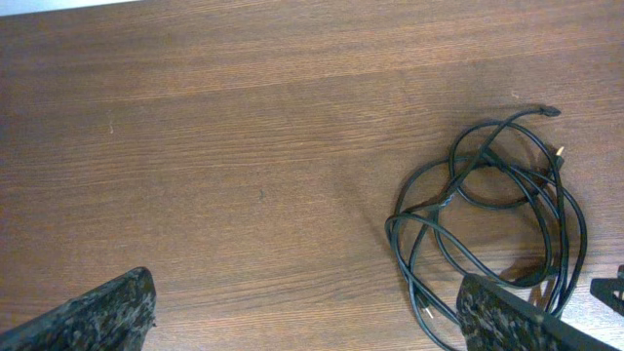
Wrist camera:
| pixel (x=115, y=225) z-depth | 388 millimetres |
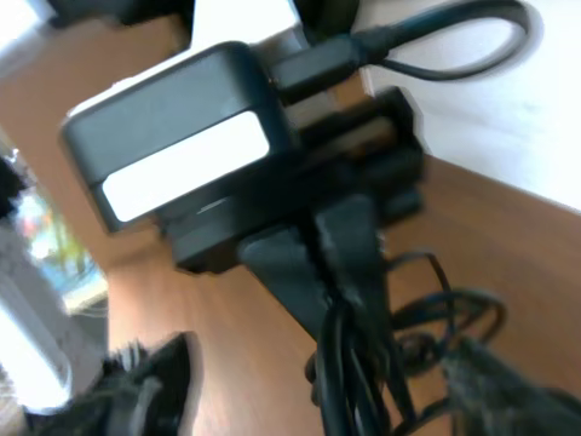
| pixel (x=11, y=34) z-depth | 190 millimetres |
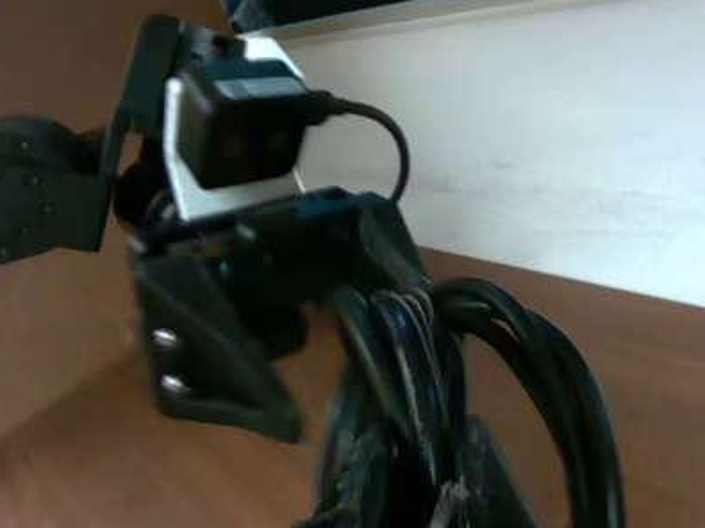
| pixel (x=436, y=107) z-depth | 796 millimetres |
